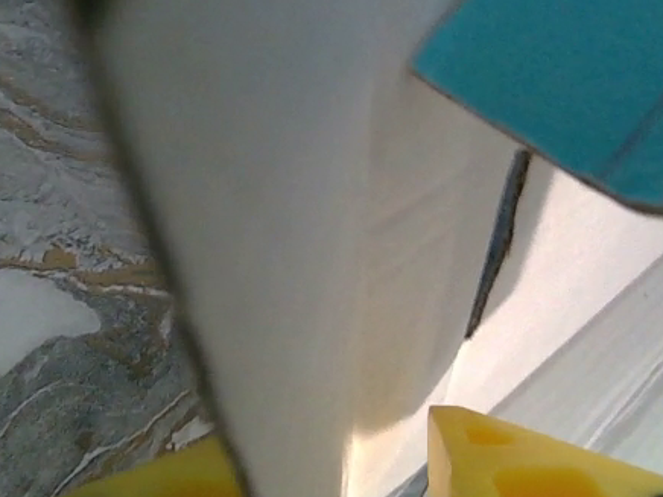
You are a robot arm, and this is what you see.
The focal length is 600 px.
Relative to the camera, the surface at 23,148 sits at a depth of 116 mm.
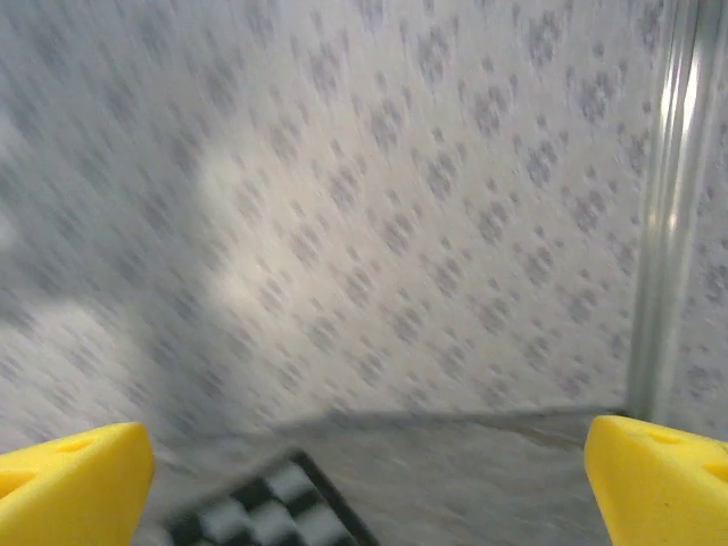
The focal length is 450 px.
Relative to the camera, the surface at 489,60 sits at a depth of 475 mm.
